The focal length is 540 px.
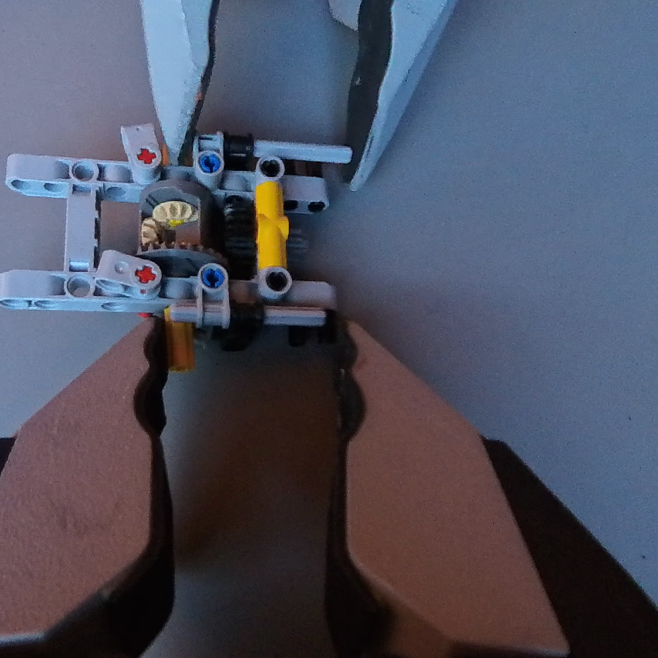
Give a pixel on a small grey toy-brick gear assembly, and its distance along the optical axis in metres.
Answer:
(167,231), 0.140 metres

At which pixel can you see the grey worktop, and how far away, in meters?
[585, 360], 0.165 meters

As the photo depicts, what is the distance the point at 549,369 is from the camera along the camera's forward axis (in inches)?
6.41

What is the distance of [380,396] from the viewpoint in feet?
0.343

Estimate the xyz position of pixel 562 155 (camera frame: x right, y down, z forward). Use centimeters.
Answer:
(7.0, -5.2, 18.7)

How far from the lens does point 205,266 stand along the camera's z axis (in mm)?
130

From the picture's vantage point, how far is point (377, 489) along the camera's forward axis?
8.3cm

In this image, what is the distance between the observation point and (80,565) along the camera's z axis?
0.064m

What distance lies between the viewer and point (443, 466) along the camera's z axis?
8.9cm

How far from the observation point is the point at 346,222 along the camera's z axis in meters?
0.169

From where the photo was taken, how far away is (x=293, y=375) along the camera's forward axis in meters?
0.151
